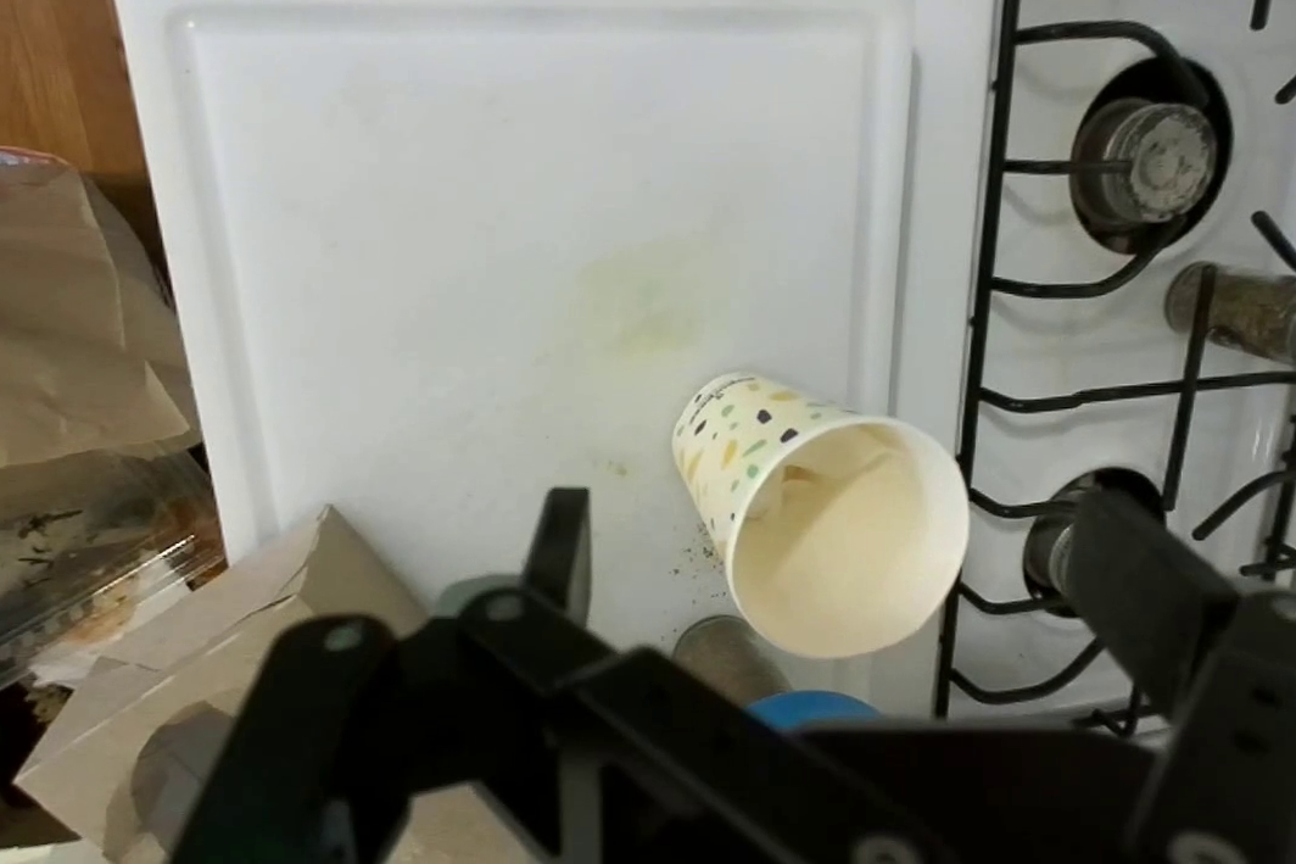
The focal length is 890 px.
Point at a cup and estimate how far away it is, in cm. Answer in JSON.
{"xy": [827, 490], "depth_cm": 37.2}
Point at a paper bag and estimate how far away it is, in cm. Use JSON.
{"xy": [123, 756], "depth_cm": 28.8}
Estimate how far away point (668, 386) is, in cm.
37.7
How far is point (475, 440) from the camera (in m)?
0.361
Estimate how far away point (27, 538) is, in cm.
51.7
